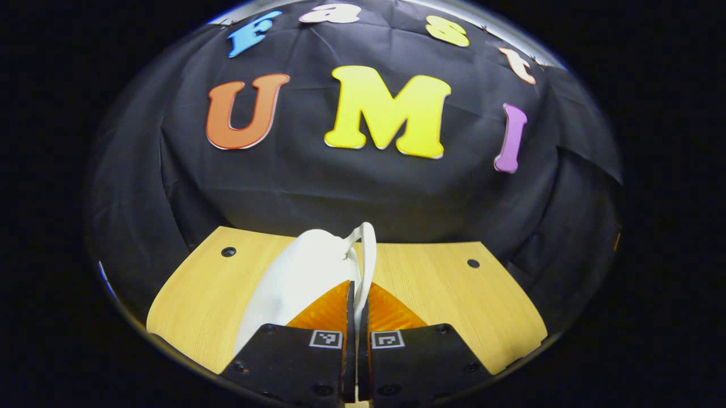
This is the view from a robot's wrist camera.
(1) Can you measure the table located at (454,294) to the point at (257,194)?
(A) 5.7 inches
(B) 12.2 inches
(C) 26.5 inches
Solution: C
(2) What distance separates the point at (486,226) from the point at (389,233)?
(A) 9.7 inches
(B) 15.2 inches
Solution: B
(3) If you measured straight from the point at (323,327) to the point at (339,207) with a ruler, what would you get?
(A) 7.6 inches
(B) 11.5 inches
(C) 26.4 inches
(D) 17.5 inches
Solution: D
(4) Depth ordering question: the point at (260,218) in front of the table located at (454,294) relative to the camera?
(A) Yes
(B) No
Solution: B
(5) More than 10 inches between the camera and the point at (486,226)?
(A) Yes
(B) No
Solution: A
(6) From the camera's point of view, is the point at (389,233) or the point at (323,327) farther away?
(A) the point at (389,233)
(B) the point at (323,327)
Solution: A
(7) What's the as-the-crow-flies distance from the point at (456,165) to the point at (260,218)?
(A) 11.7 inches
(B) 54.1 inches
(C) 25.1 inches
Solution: C
